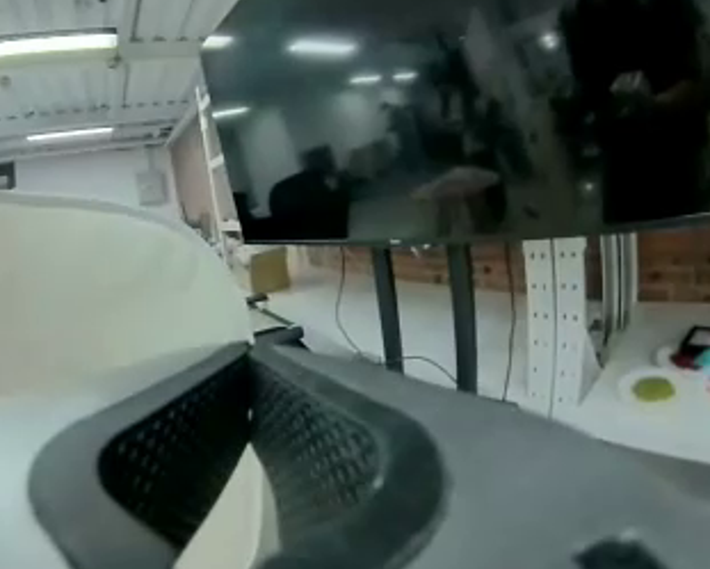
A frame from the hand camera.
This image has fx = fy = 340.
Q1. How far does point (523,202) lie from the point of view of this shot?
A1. 0.500 m

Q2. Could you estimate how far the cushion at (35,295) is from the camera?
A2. 0.140 m

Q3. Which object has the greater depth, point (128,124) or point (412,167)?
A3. point (128,124)

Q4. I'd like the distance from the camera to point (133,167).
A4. 4.035 m

